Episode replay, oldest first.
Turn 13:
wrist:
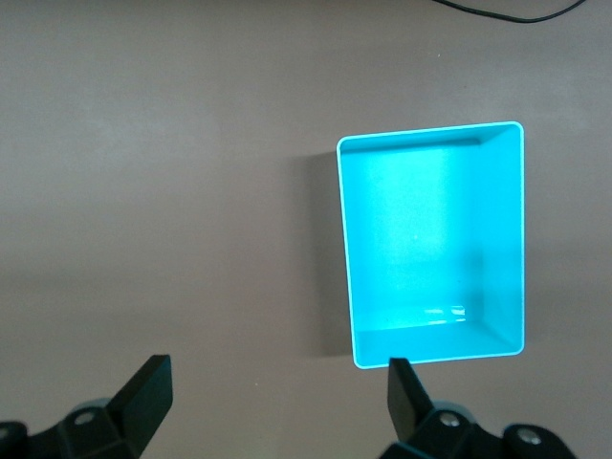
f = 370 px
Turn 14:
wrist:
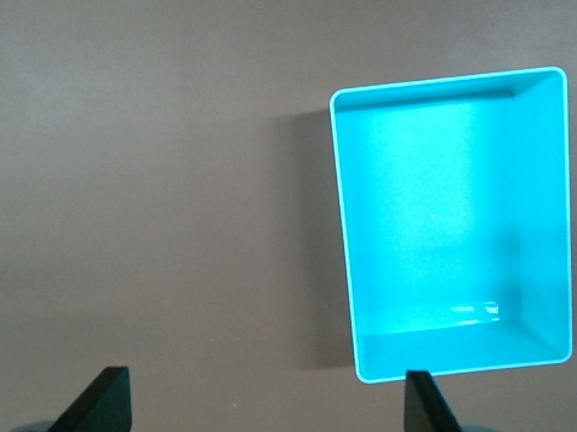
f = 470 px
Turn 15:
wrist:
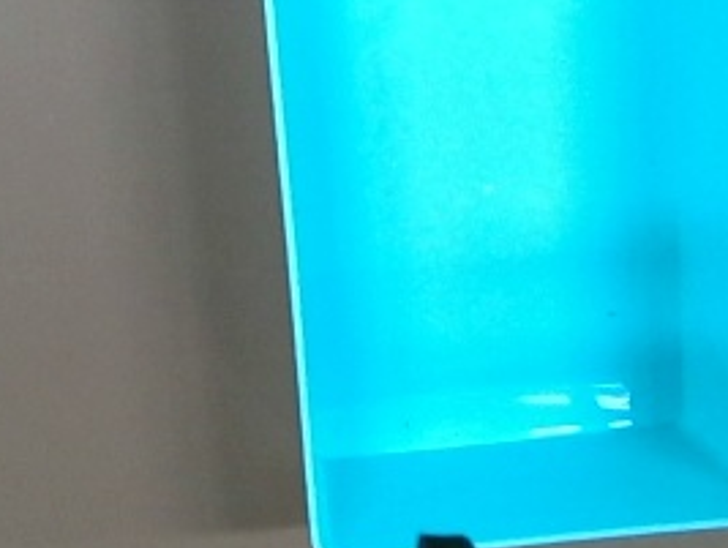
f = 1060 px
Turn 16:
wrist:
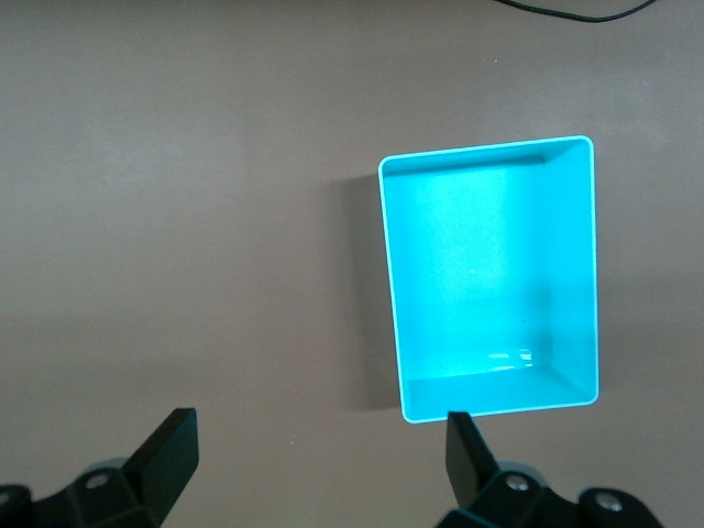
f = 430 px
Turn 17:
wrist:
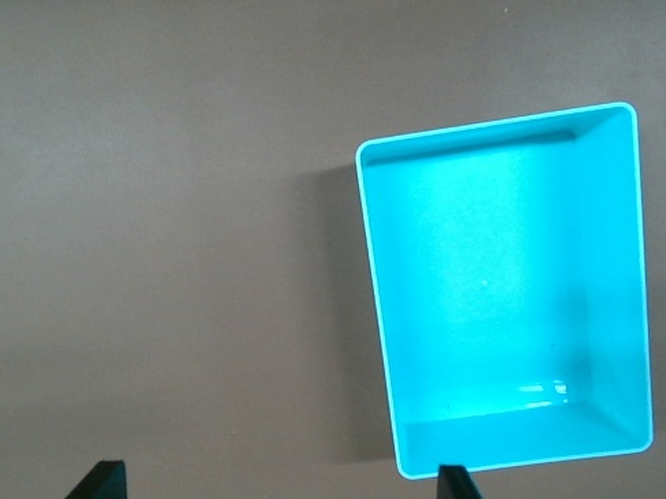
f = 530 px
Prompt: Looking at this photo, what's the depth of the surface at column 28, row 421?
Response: About 606 mm.

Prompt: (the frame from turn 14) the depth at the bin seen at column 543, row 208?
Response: About 529 mm.

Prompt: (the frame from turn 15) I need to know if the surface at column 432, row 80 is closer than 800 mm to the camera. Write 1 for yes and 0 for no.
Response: 1

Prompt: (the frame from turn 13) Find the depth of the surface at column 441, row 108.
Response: About 568 mm.

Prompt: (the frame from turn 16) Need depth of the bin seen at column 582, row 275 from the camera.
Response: About 518 mm.

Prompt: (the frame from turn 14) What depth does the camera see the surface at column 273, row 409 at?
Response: About 637 mm.

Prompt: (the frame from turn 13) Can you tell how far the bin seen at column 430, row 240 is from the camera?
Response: About 596 mm.

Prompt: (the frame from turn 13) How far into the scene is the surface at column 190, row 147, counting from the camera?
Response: About 575 mm.

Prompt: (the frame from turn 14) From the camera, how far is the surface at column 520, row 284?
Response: About 597 mm.

